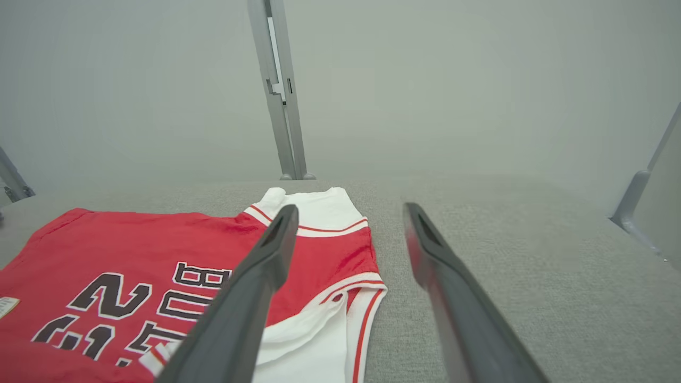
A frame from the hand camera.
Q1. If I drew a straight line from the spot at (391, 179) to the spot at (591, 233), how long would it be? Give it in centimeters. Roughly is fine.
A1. ~26 centimeters

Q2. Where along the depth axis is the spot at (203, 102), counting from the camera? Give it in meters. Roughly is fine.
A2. Close to 0.69 meters.

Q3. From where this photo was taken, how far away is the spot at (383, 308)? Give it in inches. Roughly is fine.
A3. That's 9 inches.

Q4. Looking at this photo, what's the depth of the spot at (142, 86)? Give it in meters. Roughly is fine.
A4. 0.69 meters from the camera.

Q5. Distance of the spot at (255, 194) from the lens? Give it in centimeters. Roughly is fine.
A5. Maybe 42 centimeters.

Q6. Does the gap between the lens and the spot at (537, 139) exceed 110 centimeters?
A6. no

